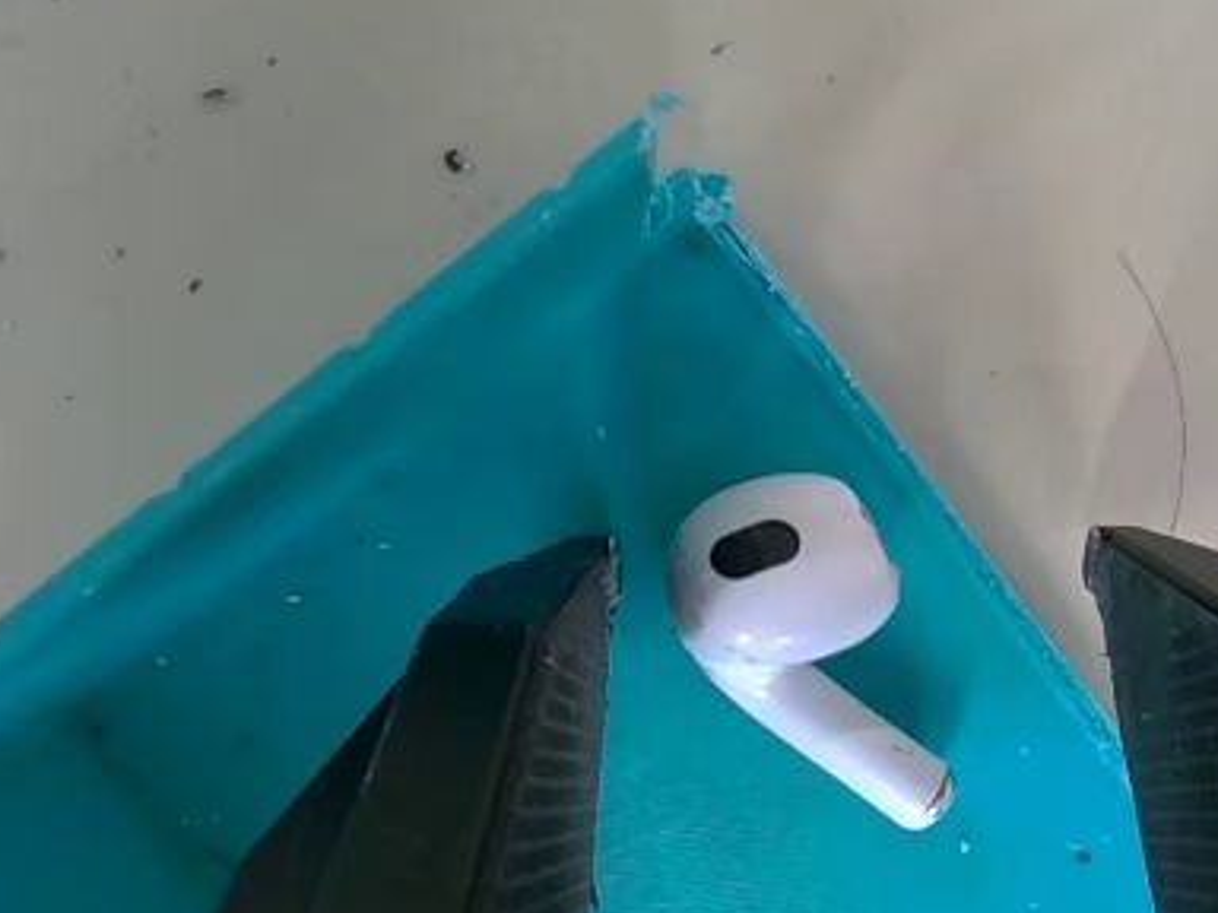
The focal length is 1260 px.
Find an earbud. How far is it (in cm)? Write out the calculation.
Position in the image: (781, 565)
Edges: (755, 483), (834, 774)
Size in pixels = sqrt((834 - 755)^2 + (774 - 483)^2) = 302 px
Physical size ≈ 2.5 cm
Distance = focal length * physical size / size in pixels = 1260 * 2.5 / 302 = 10.4 cm
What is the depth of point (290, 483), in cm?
9.7
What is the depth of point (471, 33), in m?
0.10
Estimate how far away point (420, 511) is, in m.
0.10
